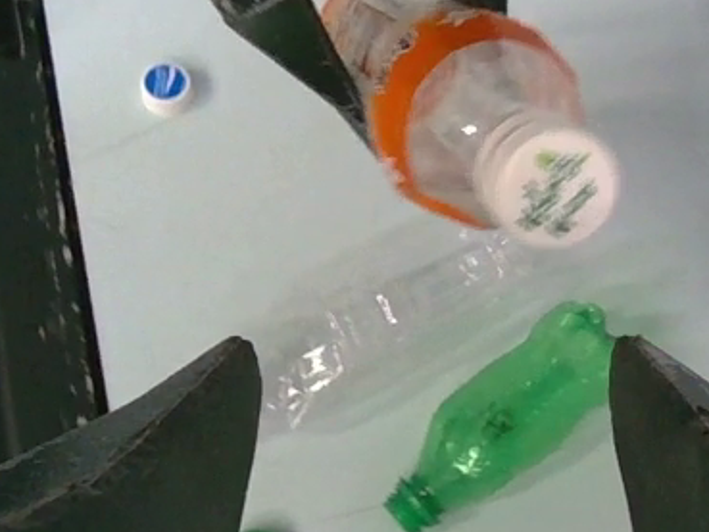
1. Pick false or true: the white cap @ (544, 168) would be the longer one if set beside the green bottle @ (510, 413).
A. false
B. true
A
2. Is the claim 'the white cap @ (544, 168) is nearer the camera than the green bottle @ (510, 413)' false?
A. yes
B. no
B
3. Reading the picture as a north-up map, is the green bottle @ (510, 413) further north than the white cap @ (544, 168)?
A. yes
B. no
B
